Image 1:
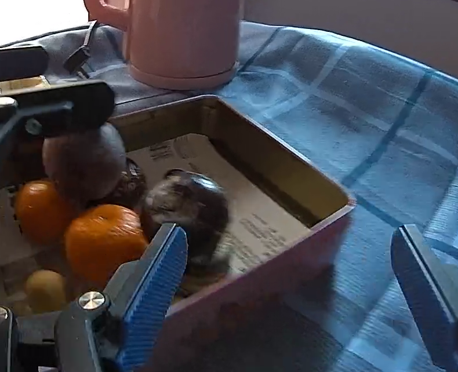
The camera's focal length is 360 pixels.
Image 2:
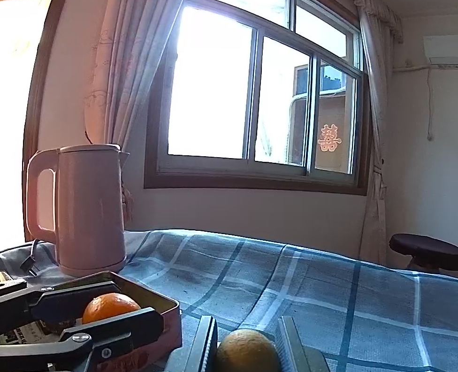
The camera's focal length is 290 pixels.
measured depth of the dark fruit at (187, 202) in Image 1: 160 mm
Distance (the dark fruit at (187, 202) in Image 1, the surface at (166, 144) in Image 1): 127 mm
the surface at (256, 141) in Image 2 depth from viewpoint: 1665 mm
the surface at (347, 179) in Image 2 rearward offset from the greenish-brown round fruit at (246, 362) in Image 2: 2128 mm
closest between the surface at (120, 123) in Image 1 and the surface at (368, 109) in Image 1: the surface at (120, 123) in Image 1
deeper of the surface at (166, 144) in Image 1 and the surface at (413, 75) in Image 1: the surface at (413, 75) in Image 1
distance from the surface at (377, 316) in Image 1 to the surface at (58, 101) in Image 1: 188 mm
